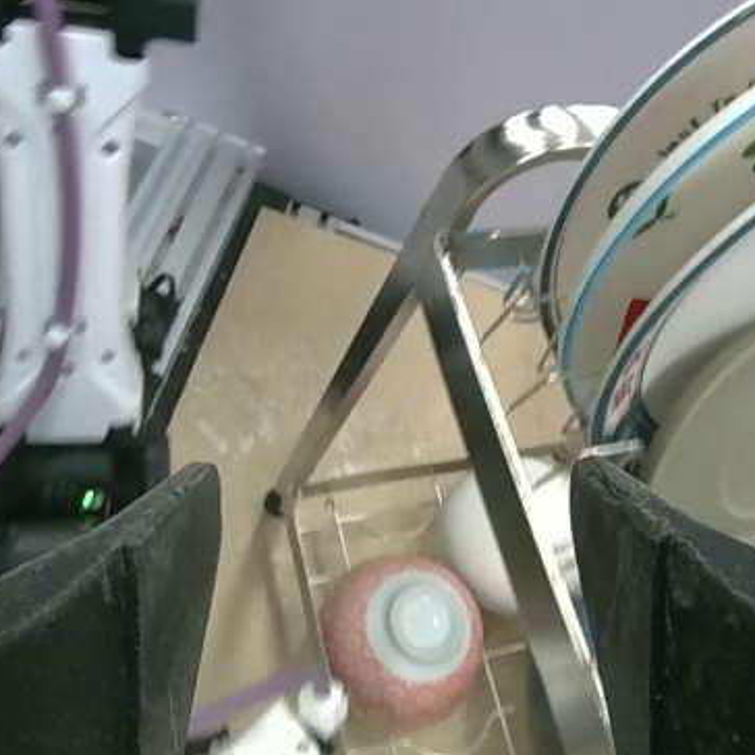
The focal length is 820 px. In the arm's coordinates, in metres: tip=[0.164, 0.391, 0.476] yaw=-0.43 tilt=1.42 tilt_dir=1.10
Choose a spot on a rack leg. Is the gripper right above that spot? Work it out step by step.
Rack leg: pixel (546, 135)
Where the gripper would land: (200, 732)
Offset right in the image ≈ 0.073 m
Offset up in the image ≈ 0.158 m
Image right, in the arm's axes = (cos(yaw), sin(yaw)) = (cos(-0.43), sin(-0.43)) = (0.909, -0.417)
Image up, in the arm's axes = (-sin(yaw), cos(yaw)) = (0.417, 0.909)
Move = offset right · image right + offset up · image up = 0.073 · (0.909, -0.417) + 0.158 · (0.417, 0.909) = (0.132, 0.113) m
New position = tip + move = (0.164, 0.391) + (0.132, 0.113) = (0.296, 0.504) m
Distance to move = √(0.132² + 0.113²) = 0.174 m
Lined up (within 0.02 m)? 0.174 ≥ 0.02, so no
